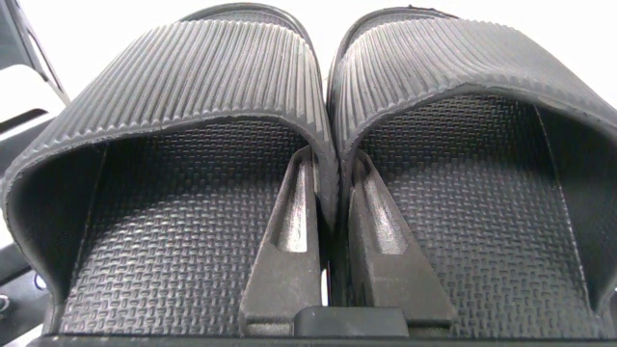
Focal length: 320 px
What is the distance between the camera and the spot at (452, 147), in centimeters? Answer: About 14.6 cm from the camera.
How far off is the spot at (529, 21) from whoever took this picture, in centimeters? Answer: It's 39.8 cm away.
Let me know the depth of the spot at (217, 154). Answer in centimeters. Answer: Maybe 12.5 cm.
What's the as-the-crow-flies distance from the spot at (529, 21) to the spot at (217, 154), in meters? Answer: I'd say 0.460 m.
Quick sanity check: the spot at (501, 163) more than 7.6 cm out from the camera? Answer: yes
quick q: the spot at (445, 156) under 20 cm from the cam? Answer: yes
